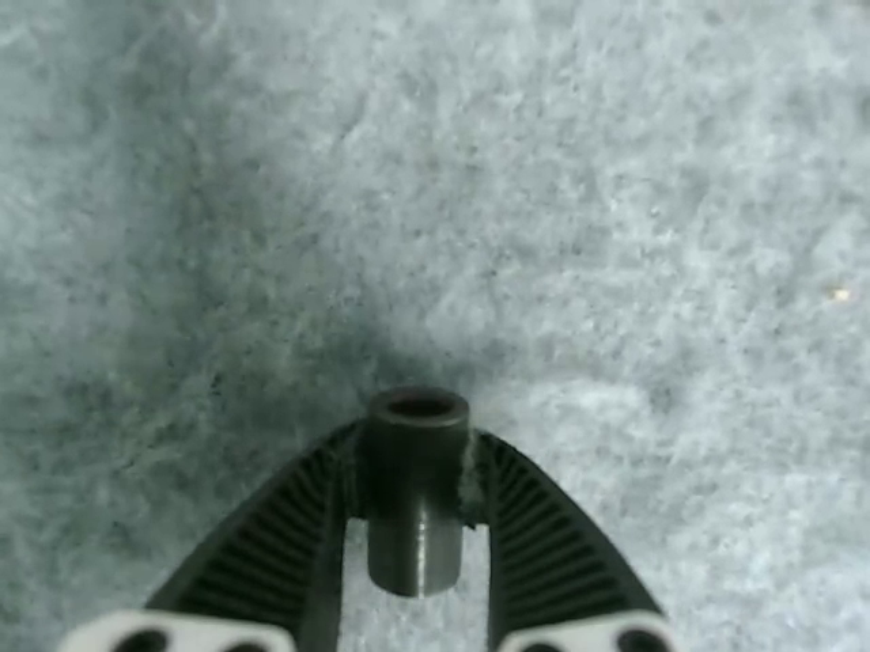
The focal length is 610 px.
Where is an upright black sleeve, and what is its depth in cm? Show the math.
Pixel: (415, 504)
Edges: (403, 387), (427, 595)
Apparent span = sqrt((427 - 403)**2 + (595 - 387)**2) = 209 px
Physical span ~ 3.6 cm
Depth = focal length * physical span / apparent span = 610 * 3.6 / 209 = 10.5 cm
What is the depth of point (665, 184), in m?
0.129
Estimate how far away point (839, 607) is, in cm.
12.2
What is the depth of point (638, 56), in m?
0.131
